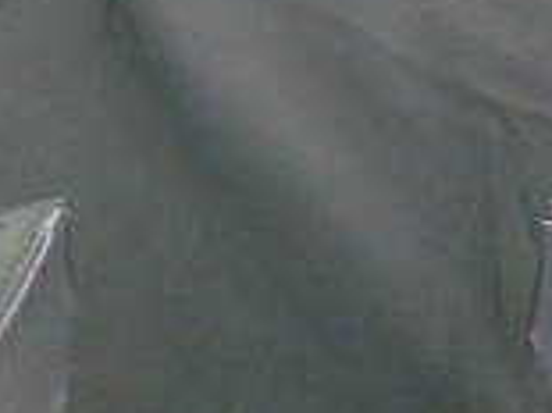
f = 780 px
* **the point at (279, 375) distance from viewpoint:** 14 cm
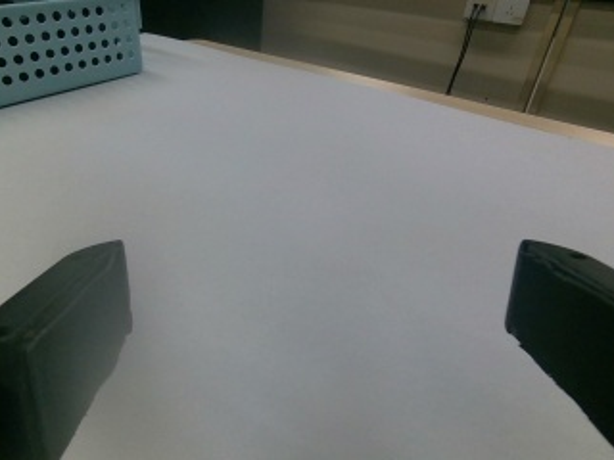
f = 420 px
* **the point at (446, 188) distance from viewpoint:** 29 cm
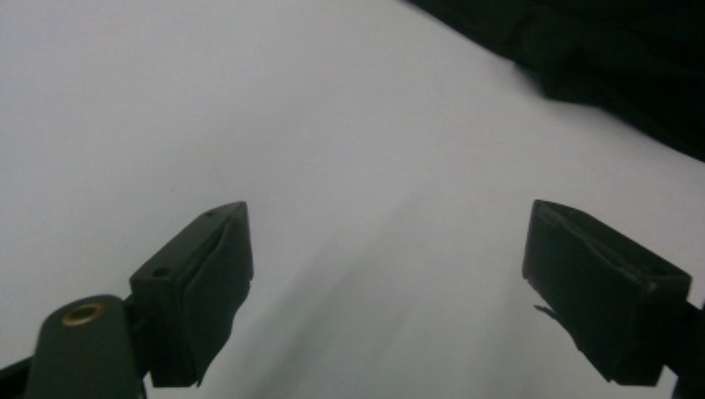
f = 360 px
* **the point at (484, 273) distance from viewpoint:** 14 cm
